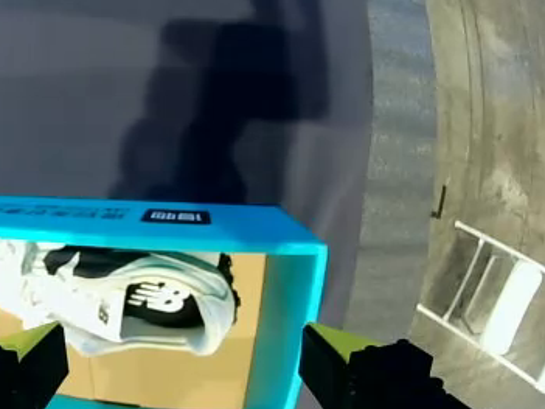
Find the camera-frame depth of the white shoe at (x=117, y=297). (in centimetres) 23.0 centimetres.
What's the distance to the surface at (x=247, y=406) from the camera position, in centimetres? 37.6 centimetres.
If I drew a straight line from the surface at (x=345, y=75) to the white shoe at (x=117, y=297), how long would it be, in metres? 0.329 metres.
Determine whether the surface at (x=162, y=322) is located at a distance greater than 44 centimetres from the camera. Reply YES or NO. NO.
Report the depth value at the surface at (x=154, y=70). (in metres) 0.304 metres.
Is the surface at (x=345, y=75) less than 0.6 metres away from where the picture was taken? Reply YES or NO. YES.
